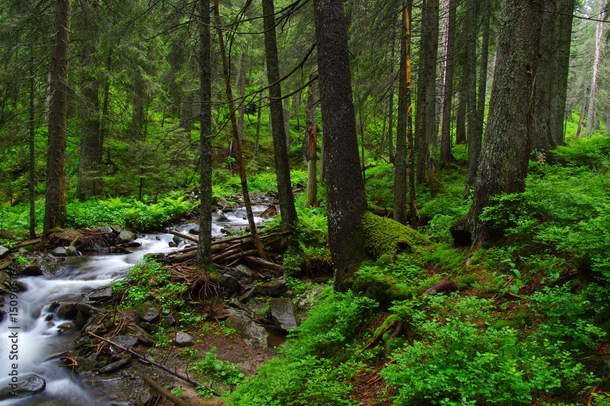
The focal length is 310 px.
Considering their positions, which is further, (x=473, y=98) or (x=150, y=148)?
(x=150, y=148)

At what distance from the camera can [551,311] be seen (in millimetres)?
2742

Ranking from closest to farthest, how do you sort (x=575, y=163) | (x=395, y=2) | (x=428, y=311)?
(x=428, y=311), (x=395, y=2), (x=575, y=163)

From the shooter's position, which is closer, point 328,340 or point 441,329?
point 441,329

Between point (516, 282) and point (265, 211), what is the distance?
436 inches

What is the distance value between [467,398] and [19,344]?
768cm

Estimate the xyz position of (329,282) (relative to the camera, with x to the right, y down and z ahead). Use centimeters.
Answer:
(51, 164, 643)

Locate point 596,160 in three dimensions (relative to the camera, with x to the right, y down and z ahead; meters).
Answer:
(8.44, -1.24, 9.04)

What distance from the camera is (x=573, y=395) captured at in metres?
2.18

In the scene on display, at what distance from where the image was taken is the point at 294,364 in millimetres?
3391

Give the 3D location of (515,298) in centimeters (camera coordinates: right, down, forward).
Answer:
(236, 106, 350)

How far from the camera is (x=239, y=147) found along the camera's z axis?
8109 mm

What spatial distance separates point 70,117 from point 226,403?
1078 centimetres

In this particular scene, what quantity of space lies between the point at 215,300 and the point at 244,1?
18866 mm

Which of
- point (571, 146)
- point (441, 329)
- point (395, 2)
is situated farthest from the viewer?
point (571, 146)

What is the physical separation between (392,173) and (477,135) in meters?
5.04

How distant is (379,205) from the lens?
12.2 metres

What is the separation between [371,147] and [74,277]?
16.4 meters

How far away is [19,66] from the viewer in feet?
30.9

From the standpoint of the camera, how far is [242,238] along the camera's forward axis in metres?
9.27

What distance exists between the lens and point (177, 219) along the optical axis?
1291 centimetres

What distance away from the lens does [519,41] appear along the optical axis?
4.33 metres
